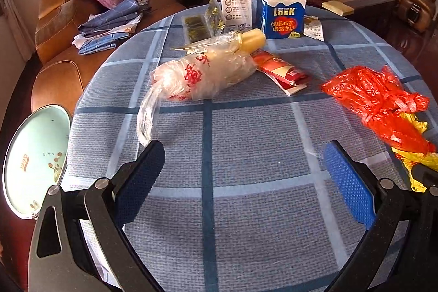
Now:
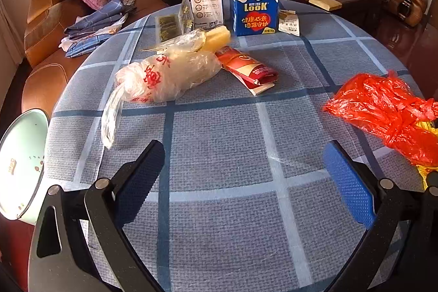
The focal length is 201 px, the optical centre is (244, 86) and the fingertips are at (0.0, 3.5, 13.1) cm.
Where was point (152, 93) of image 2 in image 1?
[190, 91]
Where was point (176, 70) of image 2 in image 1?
[215, 69]
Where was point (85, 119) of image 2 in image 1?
[115, 116]
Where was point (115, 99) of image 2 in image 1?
[152, 96]
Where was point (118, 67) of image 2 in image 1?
[147, 65]
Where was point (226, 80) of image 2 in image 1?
[260, 80]
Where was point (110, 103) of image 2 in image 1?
[147, 100]
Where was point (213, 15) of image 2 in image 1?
[242, 17]
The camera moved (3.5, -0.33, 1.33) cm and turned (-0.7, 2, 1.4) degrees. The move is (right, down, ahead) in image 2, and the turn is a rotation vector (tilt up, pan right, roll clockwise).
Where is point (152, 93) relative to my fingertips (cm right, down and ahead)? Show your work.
Same point in image 1: (190, 91)
Lens distortion: too large to triangulate
Depth ≈ 20.5 cm
Right of the camera ≈ -10.2 cm
Down from the camera ≈ 0.8 cm
From the fingertips = (right, down, depth) - fingertips = (-10.2, 0.8, 20.5) - (0.0, 3.5, 13.1) = (-10.2, -2.7, 7.4) cm
Between the fingers? no
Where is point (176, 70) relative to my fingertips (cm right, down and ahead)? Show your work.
Same point in image 1: (215, 69)
Lens distortion: too large to triangulate
Depth ≈ 21.6 cm
Right of the camera ≈ -7.6 cm
Down from the camera ≈ -1.8 cm
From the fingertips = (right, down, depth) - fingertips = (-7.6, -1.8, 21.6) - (0.0, 3.5, 13.1) = (-7.6, -5.3, 8.5) cm
Between the fingers? no
